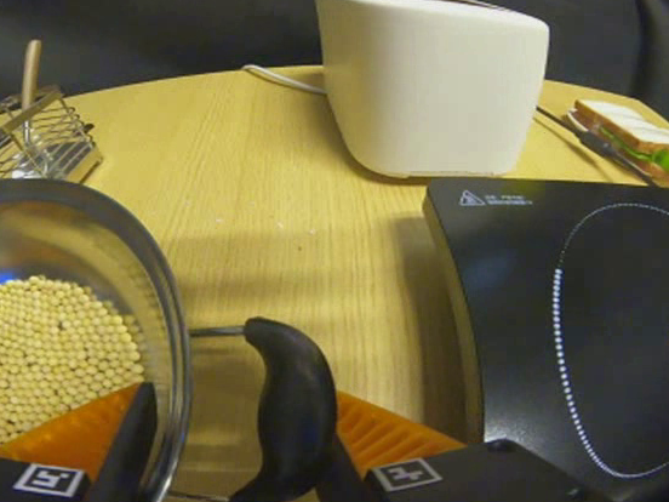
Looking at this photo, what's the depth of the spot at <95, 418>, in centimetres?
8.9cm

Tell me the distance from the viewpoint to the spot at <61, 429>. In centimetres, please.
7.6cm

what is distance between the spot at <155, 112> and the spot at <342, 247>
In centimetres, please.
32.9cm

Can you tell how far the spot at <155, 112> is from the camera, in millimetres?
391mm

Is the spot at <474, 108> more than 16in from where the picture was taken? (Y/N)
N

